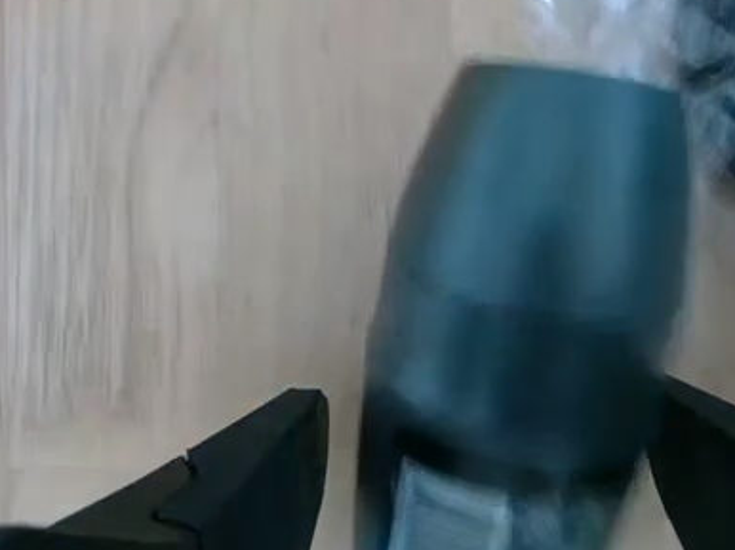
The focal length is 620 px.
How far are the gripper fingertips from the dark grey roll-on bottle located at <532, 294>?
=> 38 millimeters
